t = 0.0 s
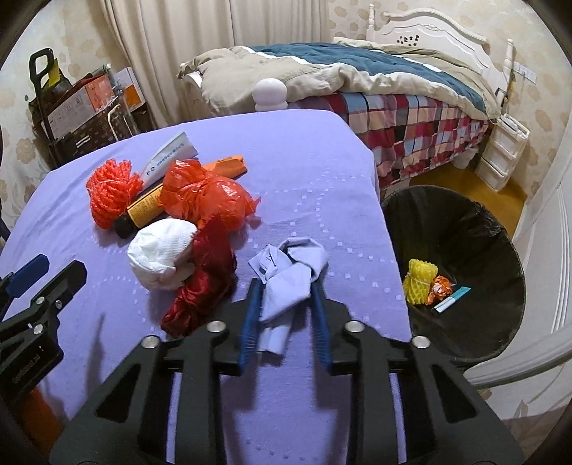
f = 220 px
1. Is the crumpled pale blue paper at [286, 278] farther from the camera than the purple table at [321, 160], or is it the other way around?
The purple table.
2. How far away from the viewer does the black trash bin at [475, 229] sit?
26.9 centimeters.
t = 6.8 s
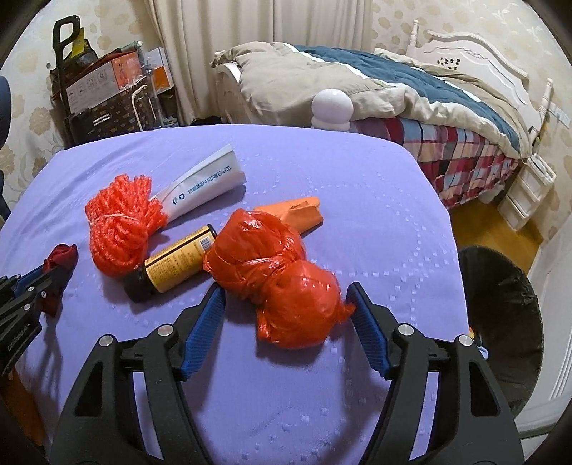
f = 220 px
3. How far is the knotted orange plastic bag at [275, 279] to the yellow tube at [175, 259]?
6.3 centimeters.
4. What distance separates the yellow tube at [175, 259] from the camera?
11.6 centimeters.
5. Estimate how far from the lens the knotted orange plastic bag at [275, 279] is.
9.8 centimeters.
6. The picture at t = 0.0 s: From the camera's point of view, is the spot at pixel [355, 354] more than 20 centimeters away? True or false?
False.
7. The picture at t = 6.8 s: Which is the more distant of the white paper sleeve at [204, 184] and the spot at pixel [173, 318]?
The white paper sleeve at [204, 184].
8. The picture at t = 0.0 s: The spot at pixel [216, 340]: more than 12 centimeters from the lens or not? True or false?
False.
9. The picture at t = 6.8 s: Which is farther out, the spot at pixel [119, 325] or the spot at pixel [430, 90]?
The spot at pixel [430, 90].
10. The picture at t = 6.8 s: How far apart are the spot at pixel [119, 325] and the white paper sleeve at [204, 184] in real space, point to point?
12.1 centimeters.
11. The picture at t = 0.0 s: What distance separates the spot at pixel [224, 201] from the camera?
14.0 centimeters.
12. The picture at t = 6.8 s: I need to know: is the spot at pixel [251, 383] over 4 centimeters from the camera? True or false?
True.
